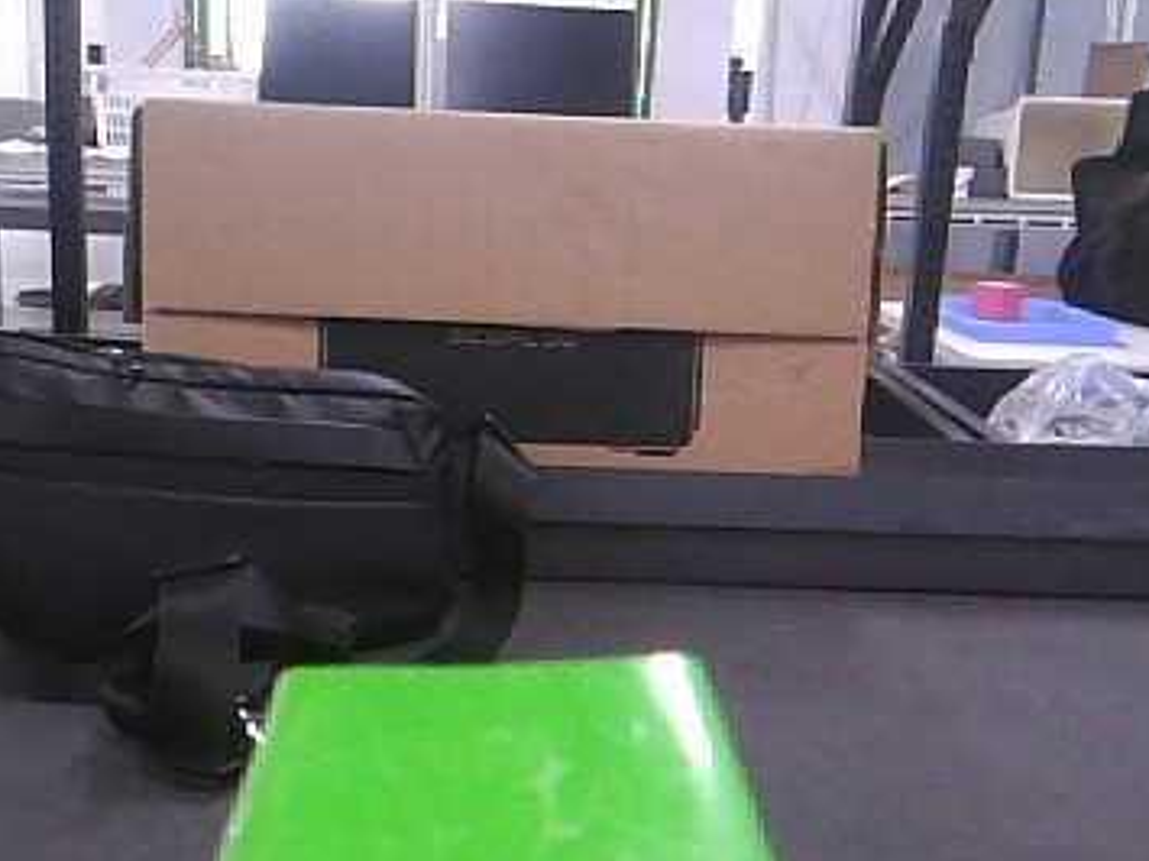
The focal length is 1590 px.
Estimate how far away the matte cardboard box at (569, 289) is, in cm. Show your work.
Physical size ≈ 44.5 cm
Edge pixels: (143, 271), (874, 303)
Size in pixels = sqrt((874 - 143)^2 + (303 - 271)^2) = 732 px
Depth = focal length * physical size / size in pixels = 1590 * 44.5 / 732 = 96.7 cm
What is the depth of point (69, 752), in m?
0.738
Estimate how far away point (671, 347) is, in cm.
97.8
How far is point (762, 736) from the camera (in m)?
0.776
